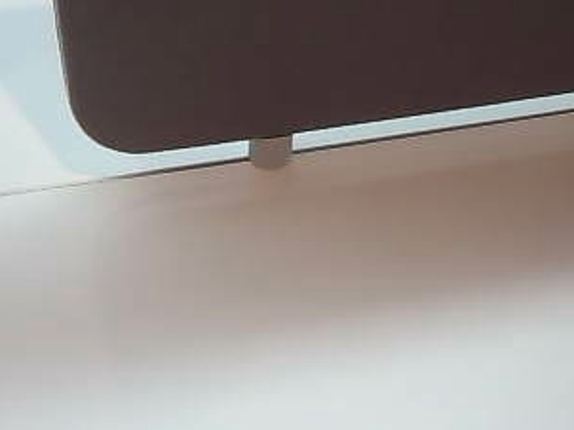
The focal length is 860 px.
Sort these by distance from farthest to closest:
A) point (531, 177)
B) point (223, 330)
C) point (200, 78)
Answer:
point (531, 177), point (200, 78), point (223, 330)

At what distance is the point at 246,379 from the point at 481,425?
0.323ft

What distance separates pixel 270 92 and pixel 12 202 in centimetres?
13.9

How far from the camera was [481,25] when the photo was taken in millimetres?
435

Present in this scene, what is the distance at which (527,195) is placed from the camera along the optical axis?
18.15 inches

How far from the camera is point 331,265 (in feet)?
1.352

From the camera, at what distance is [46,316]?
379 millimetres

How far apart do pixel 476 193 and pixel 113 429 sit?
0.752ft

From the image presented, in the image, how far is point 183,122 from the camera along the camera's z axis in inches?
16.62

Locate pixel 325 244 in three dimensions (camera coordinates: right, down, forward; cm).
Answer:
(1.9, 1.5, 42.3)

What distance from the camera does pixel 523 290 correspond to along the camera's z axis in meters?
0.406

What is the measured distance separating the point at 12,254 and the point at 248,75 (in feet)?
0.454

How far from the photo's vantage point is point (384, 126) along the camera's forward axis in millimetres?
501

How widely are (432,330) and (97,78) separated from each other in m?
0.188

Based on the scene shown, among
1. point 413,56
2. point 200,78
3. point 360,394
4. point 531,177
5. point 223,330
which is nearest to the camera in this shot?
point 360,394

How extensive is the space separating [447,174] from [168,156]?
15.2 centimetres

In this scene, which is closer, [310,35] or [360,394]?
[360,394]

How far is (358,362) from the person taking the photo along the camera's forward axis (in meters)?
0.368

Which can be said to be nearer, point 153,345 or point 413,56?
point 153,345

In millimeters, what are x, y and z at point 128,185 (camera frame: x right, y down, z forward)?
(-82, -15, 449)

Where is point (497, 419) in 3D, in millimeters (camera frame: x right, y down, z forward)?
(86, 84, 348)

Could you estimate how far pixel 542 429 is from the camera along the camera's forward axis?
34.6 centimetres
